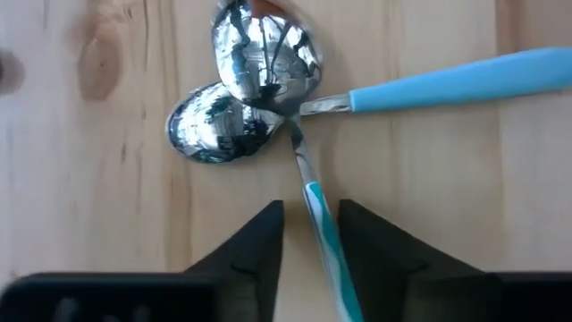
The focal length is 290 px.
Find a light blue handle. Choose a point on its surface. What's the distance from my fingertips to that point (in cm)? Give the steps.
Where the fingertips would meet: pixel (314, 214), depth ~ 11.0 cm
Light blue handle: pixel (531, 72), depth ~ 9.5 cm
Ahead = object depth - fingertip depth = 9.5 - 11.0 = -1.5 cm
Right of the fingertips ~ 7.0 cm
Down from the fingertips ~ -4.9 cm
Distance = sqrt(ahead**2 + right**2 + down**2) = sqrt((-1.5)**2 + 7.0**2 + (-4.9)**2) = 8.7 cm
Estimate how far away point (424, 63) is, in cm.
10.1
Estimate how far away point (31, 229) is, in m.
0.10
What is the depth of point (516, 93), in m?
0.10
